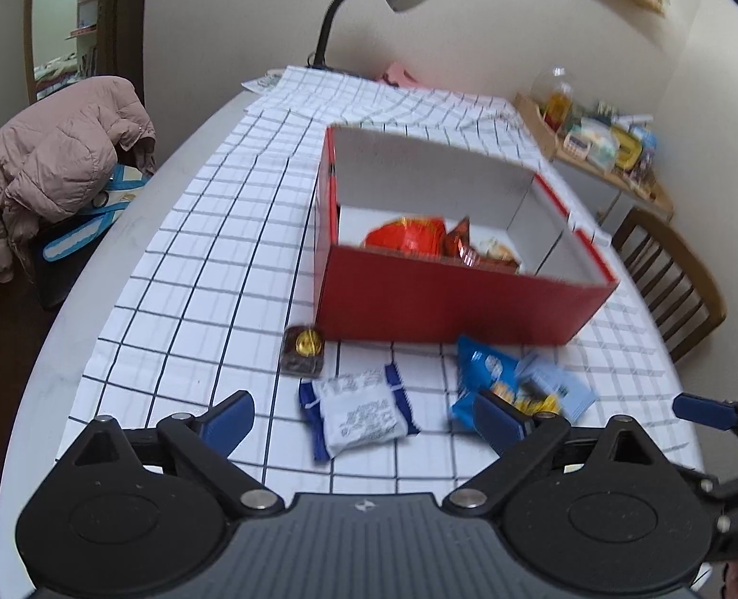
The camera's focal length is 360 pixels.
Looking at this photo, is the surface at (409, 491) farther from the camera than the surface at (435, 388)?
no
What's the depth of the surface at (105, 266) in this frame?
11.6 inches
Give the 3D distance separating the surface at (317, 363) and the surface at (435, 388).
4.1 inches
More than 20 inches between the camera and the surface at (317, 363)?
no
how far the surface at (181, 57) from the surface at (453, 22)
33.9 inches
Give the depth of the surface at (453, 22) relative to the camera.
31.8 inches
